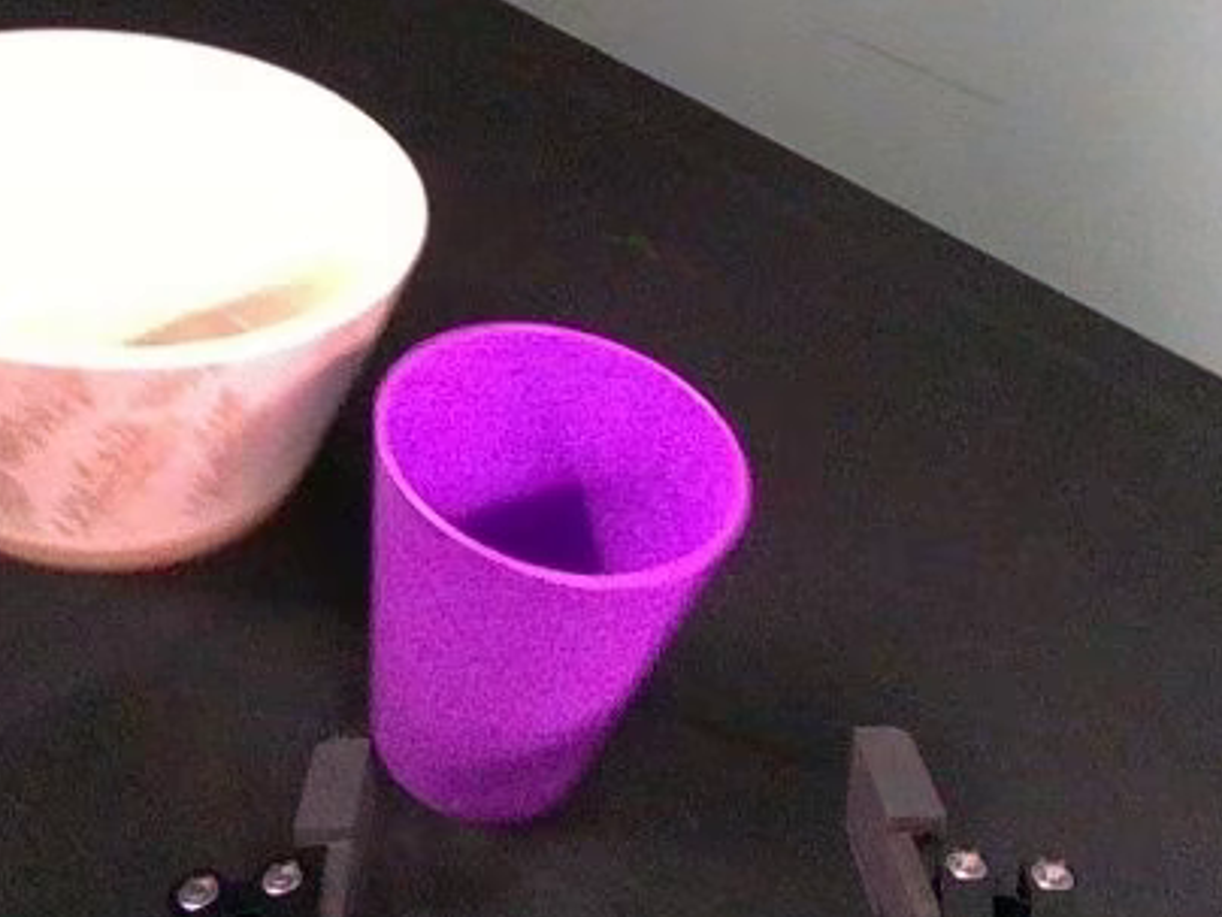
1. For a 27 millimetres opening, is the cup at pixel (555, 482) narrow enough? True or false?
false
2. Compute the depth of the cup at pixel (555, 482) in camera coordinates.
242 millimetres
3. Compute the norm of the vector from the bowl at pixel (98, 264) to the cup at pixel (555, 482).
150 millimetres
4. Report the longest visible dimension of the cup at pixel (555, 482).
93 millimetres
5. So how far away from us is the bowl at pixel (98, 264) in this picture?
317 millimetres
